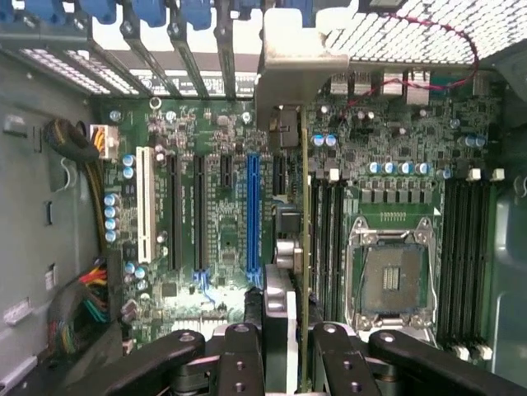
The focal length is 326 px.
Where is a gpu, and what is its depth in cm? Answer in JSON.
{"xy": [286, 284], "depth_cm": 12.9}
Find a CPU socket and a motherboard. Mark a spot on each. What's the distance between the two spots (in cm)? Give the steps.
CPU socket: pixel (394, 273), depth ≈ 26.9 cm
Motherboard: pixel (218, 248), depth ≈ 25.8 cm
Offset in the image plane ≈ 14.6 cm
Depth offset = 26.9 − 25.8 = 1.1 cm
Distance = √(offset in the image plane² + depth offset²) = √(14.6² + 1.1²) = 14.6 cm
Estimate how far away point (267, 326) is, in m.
0.11
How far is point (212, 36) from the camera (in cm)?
14.3
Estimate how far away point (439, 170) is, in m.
0.27
